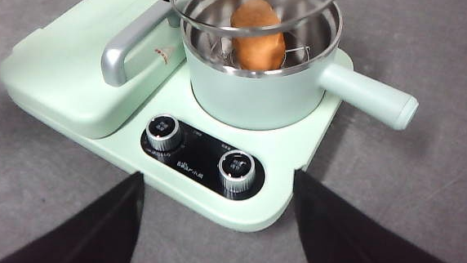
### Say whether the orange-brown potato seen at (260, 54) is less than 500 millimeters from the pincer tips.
yes

